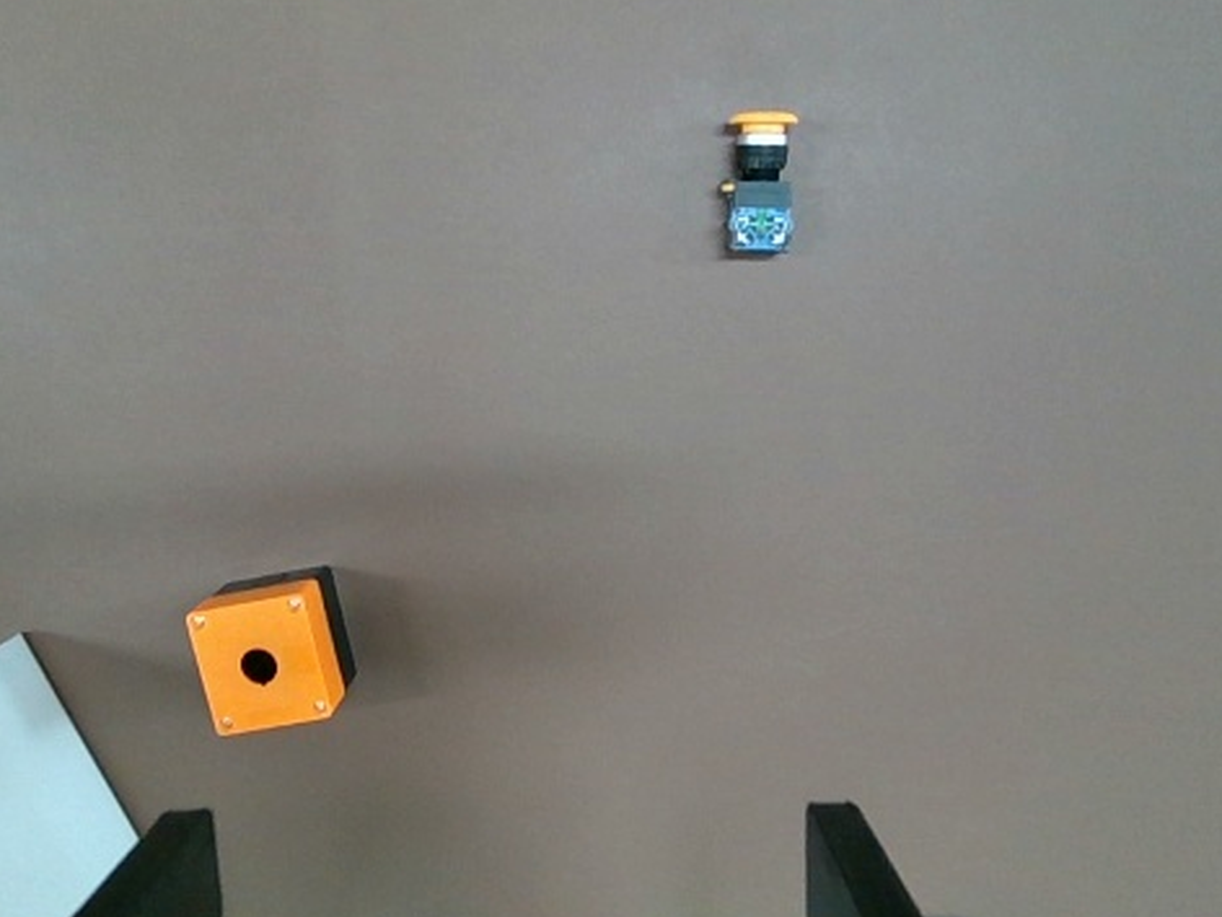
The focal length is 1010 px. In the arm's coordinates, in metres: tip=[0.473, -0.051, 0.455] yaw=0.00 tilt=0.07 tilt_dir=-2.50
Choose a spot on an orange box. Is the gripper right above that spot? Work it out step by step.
Orange box: at (270, 635)
Going straight down, the gripper lands at: (594, 440)
Gap right in the image ≈ -0.186 m
Gap up in the image ≈ -0.105 m
Image right, in the arm's axes = (cos(yaw), sin(yaw)) = (cos(0.00), sin(0.00)) = (1.000, 0.000)
Image up, in the arm's axes = (-sin(yaw), cos(yaw)) = (0.000, 1.000)
Move = gap right · image right + gap up · image up = -0.186 · (1.000, 0.000) + (-0.105) · (0.000, 1.000) = (-0.186, -0.105) m
Goal = tip + move = (0.473, -0.051) + (-0.186, -0.105) = (0.287, -0.156) m
Length of the move = √((-0.186)² + (-0.105)²) = 0.214 m
Lined up (within 0.02 m)? 0.214 ≥ 0.02, so no
